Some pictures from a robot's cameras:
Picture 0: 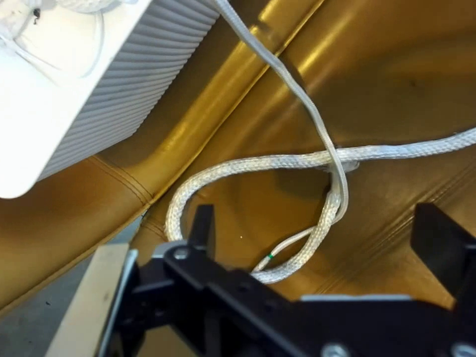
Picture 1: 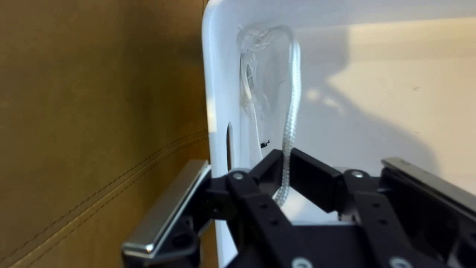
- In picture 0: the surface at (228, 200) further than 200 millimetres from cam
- yep
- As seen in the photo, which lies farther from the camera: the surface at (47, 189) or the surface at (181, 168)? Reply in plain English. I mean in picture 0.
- Given the surface at (47, 189) and the surface at (181, 168), the farther one from the lens is the surface at (181, 168).
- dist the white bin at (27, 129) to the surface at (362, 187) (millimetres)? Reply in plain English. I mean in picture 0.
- As the crow flies, the white bin at (27, 129) to the surface at (362, 187) is 303 millimetres.
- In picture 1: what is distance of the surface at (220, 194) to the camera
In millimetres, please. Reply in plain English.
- The surface at (220, 194) sits 122 millimetres from the camera.
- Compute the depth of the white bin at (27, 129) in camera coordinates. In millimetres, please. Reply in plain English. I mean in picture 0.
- Relative to the camera, the white bin at (27, 129) sits at a depth of 286 millimetres.
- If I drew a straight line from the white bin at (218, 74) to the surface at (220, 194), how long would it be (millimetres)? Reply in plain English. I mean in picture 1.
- Straight-line distance, the white bin at (218, 74) to the surface at (220, 194): 81 millimetres.
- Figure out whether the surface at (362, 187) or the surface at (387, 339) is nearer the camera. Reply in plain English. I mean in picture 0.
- Between the surface at (387, 339) and the surface at (362, 187), the one closer to the camera is the surface at (387, 339).
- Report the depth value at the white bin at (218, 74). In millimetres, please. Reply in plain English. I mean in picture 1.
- The white bin at (218, 74) is at a depth of 171 millimetres.
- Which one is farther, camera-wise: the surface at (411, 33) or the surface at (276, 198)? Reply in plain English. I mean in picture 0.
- As for the surface at (411, 33) and the surface at (276, 198), the farther away is the surface at (276, 198).
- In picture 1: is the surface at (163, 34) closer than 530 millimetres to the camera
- yep
